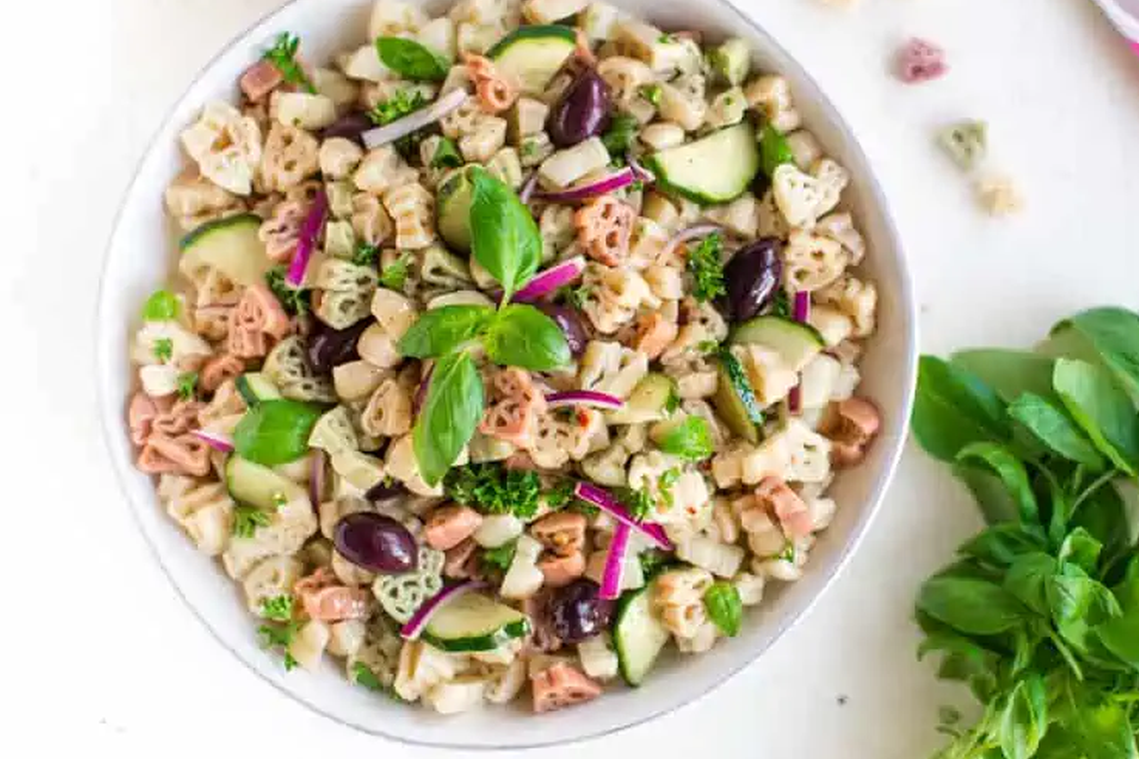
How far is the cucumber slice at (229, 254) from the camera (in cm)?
96.2
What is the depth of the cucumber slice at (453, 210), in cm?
94.3
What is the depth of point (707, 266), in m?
0.963
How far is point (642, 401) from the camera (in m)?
0.944
